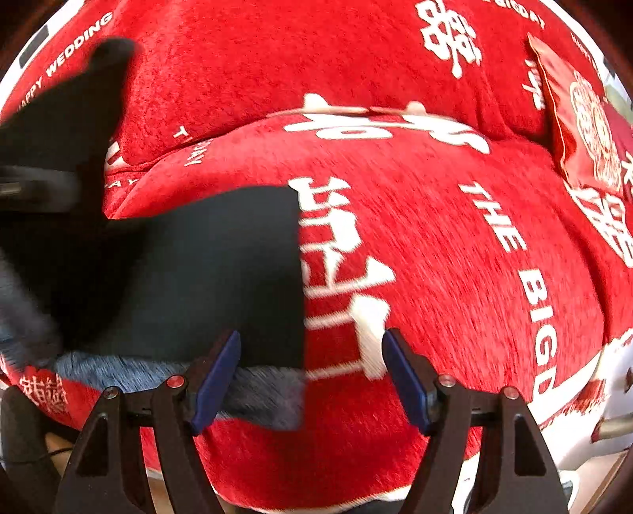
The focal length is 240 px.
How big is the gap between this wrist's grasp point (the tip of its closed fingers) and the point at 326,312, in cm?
3.9

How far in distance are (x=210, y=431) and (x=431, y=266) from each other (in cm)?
20.9

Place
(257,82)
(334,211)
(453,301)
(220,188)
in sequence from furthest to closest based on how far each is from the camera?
(257,82) → (220,188) → (334,211) → (453,301)

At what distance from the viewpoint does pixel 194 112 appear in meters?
0.34

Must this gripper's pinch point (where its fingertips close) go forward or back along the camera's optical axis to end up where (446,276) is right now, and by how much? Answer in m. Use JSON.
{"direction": "forward", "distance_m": 0.042}

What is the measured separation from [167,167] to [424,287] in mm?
427

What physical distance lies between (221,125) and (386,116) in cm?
31.0

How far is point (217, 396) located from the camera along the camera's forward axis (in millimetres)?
81

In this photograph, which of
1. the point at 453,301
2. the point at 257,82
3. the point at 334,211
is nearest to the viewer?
the point at 453,301

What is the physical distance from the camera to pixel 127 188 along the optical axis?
389mm

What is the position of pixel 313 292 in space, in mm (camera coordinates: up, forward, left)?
(-17, 174, -2)

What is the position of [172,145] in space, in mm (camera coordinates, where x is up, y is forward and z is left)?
(250, 389, 281)

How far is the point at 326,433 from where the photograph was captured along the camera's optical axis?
12.9 cm

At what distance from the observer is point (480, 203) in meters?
0.21

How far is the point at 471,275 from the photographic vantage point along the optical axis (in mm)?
169

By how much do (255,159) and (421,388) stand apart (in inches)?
12.43

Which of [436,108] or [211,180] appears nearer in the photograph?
[211,180]

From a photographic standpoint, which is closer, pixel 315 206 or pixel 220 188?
pixel 315 206

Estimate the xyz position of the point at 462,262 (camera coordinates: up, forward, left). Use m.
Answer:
(0.005, 0.176, -0.127)

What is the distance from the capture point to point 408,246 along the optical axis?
7.41 inches

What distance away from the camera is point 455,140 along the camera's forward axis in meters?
0.32

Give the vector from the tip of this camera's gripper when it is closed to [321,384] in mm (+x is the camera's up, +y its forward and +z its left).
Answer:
(-38, 14, -6)

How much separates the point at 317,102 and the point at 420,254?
33.5 cm

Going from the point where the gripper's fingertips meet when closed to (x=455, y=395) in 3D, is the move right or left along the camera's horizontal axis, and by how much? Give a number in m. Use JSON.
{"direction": "right", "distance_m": 0.047}

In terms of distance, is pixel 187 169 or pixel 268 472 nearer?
pixel 268 472

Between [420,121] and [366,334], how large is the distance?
421 millimetres

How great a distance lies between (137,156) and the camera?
39.6 cm
